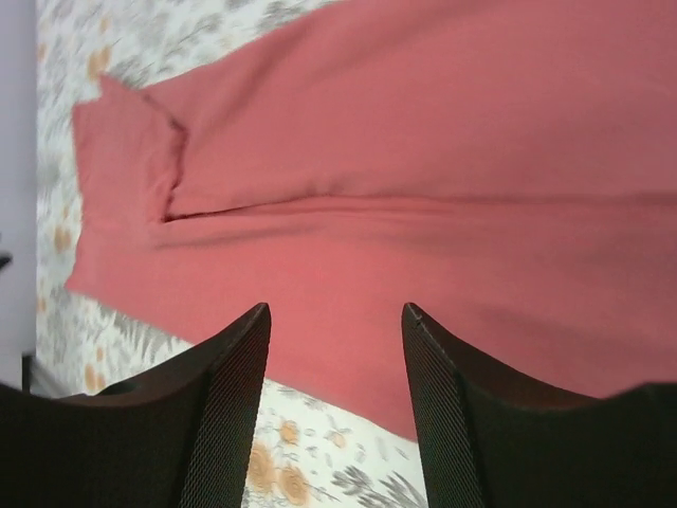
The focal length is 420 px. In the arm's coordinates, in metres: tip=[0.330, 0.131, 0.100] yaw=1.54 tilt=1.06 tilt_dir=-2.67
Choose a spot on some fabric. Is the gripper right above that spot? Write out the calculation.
Fabric: at (463, 159)
Spot straight below the gripper: (445, 295)
Error right in the picture ≈ 0.011 m
Error up in the picture ≈ 0.067 m
Picture right, in the arm's axes = (cos(yaw), sin(yaw)) = (cos(1.54), sin(1.54)) = (0.031, 1.000)
Picture up, in the arm's axes = (-sin(yaw), cos(yaw)) = (-1.000, 0.031)
Move = error right × picture right + error up × picture up = 0.011 × (0.031, 1.000) + 0.067 × (-1.000, 0.031) = (-0.067, 0.013) m
New position = tip + move = (0.330, 0.131) + (-0.067, 0.013) = (0.263, 0.144) m
Length of the move = √((-0.067)² + 0.013²) = 0.068 m
Lined up (within 0.02 m)? 0.068 ≥ 0.02, so no
